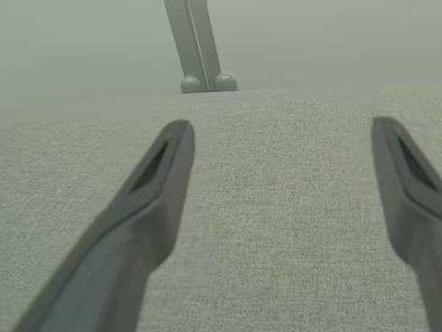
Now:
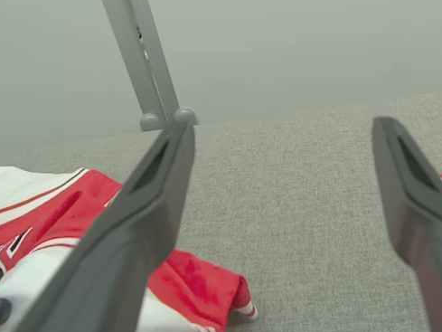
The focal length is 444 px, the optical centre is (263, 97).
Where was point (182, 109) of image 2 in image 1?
[223, 75]
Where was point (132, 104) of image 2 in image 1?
[174, 65]
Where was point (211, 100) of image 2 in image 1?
[254, 68]
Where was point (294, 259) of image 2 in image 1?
[348, 236]
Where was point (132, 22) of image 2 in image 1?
out of view
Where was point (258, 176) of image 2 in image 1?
[310, 148]
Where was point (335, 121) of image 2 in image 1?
[390, 98]
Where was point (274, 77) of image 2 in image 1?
[319, 49]
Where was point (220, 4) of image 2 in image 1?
out of view
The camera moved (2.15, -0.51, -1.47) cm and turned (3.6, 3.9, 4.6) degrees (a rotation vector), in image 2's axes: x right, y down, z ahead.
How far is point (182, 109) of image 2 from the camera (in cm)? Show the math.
In image 1: (223, 75)
Lens distortion: small
Corrected for the turn = (223, 75) rotated by (-3.6, -3.9, -4.6) degrees = (192, 107)
Disparity in x = 192 - 182 = 10 px
Pixels from centre = 192 - 263 = -71 px
Depth = (focal length * move right - pixels from centre * move ahead) / disparity = (444 * 2.15 - (-71) * (-1.47)) / 10 = (954.6 - 104.37) / 10 = 850.23 / 10 = 85.0 cm
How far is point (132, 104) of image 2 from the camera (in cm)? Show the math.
In image 1: (174, 65)
Lens distortion: small
Corrected for the turn = (174, 65) rotated by (-3.6, -3.9, -4.6) degrees = (141, 101)
Disparity in x = 141 - 132 = 9 px, too small to triangulate
Depth by eye ≈ 84.6 cm
